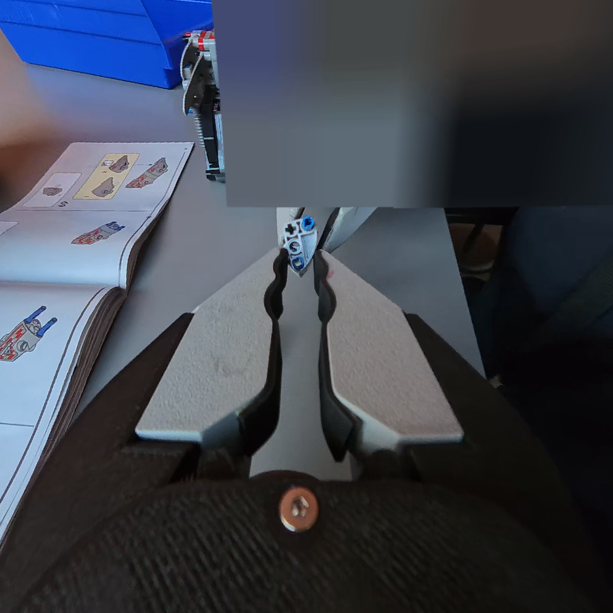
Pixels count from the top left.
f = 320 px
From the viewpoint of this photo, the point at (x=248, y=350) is 0.084 m away.
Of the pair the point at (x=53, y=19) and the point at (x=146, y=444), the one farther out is the point at (x=53, y=19).
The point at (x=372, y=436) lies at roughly 0.068 m from the camera.
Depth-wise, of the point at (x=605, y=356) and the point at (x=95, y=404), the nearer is the point at (x=95, y=404).
